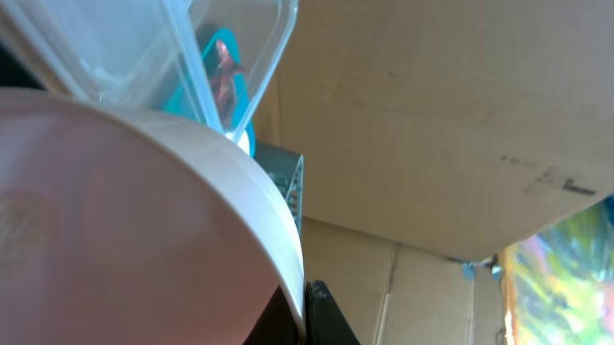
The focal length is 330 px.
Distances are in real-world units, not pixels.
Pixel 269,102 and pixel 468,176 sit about 516 millimetres from each other.
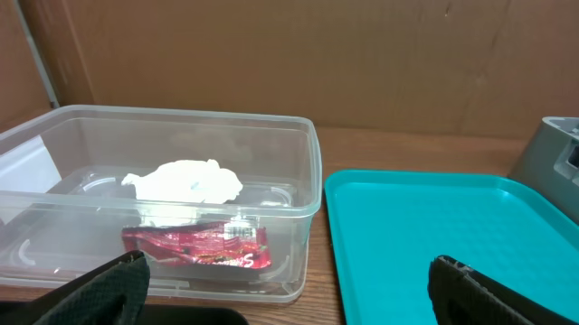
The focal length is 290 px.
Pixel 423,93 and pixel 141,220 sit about 539 millimetres from each other.
